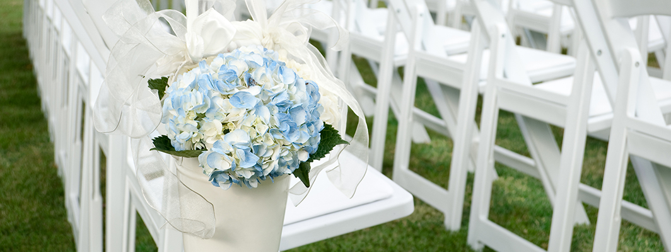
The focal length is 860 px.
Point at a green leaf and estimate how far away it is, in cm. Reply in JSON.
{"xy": [320, 153], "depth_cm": 115.9}
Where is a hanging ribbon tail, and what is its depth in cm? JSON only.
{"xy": [171, 193], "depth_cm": 118.2}
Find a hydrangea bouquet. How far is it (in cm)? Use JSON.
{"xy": [247, 117], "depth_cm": 107.8}
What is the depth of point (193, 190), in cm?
118.4
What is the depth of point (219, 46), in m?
1.15
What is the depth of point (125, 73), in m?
1.18
